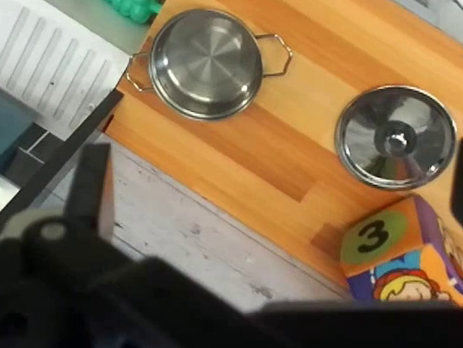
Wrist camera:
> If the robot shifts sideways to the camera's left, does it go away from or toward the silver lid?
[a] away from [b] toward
a
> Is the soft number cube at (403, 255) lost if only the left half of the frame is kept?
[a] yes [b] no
a
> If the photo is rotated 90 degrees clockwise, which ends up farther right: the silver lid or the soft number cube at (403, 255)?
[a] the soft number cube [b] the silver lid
b
